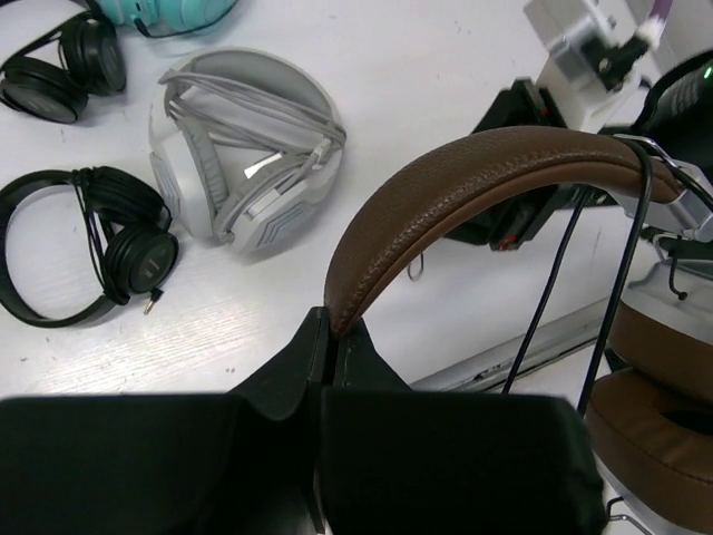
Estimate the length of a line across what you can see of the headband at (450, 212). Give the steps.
Physical size: about 8.6 cm
Edge pixels: (328, 270), (613, 137)
Size in pixels = sqrt((613 - 328)^2 + (270 - 137)^2) = 315 px
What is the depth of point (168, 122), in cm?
40.3
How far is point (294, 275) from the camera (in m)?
0.476
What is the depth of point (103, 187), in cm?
38.7
